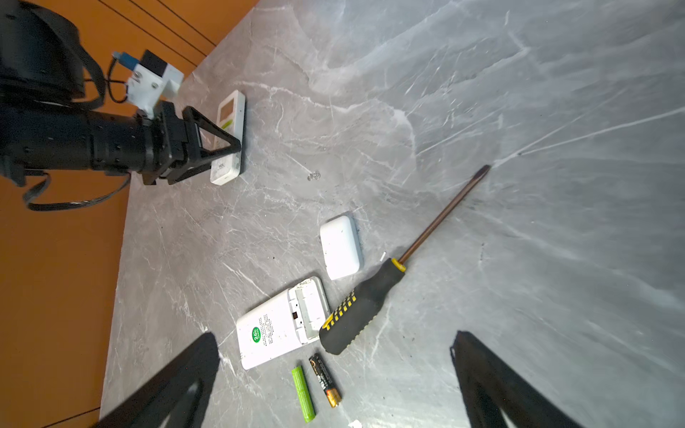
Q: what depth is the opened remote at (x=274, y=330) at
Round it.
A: Somewhere near 25 centimetres.
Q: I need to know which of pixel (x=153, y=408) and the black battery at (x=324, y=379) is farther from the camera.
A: The more distant is the black battery at (x=324, y=379).
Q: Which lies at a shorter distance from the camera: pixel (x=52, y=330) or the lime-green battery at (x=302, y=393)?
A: The lime-green battery at (x=302, y=393) sits closer.
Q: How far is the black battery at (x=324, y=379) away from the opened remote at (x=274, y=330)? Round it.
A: Straight line: 7 centimetres.
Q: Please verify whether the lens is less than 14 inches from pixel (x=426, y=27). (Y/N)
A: Y
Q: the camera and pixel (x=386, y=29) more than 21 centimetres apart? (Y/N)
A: Y
